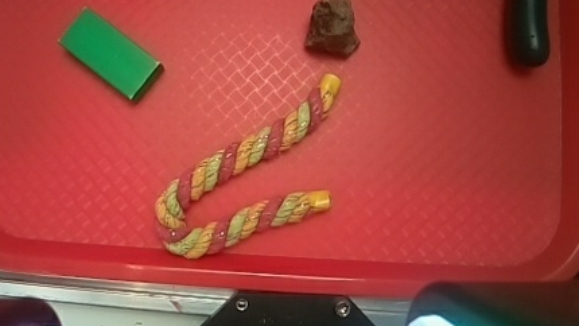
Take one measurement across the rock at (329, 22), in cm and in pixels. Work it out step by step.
Physical span ≈ 2.6 cm
Edge pixels: (311, 18), (354, 28)
Span in pixels = √((354 - 311)² + (28 - 18)²) = 44 px
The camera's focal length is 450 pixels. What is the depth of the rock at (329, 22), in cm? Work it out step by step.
Depth = focal length · physical span / span in pixels = 450 · 2.6 / 44 = 26.6 cm
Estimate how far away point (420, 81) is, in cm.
28.1
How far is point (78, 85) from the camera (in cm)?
28.1
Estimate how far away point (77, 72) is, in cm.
28.2
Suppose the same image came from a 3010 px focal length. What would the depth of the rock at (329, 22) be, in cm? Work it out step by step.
Depth = focal length · physical span / span in pixels = 3010 · 2.6 / 44 = 177.9 cm
